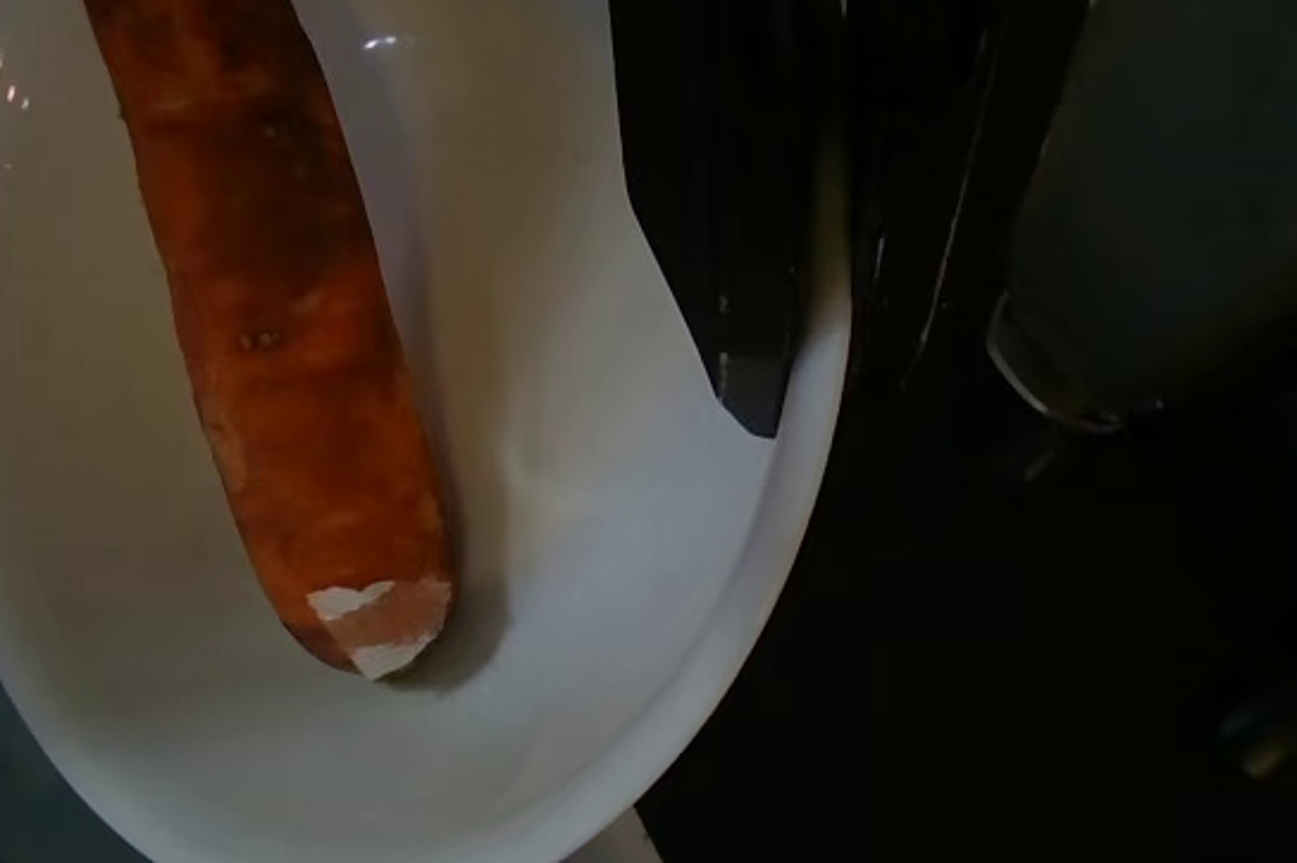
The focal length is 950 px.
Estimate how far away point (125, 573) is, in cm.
15.6
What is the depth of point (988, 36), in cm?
5.9
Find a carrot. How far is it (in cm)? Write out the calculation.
Position in the image: (277, 311)
Edges: (177, 329), (379, 270)
Apparent span = √((379 − 177)² + (329 − 270)²) = 210 px
Real span ≈ 3.0 cm
Distance = focal length × real span ÷ apparent span = 950 × 3.0 ÷ 210 = 13.6 cm
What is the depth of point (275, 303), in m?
0.13
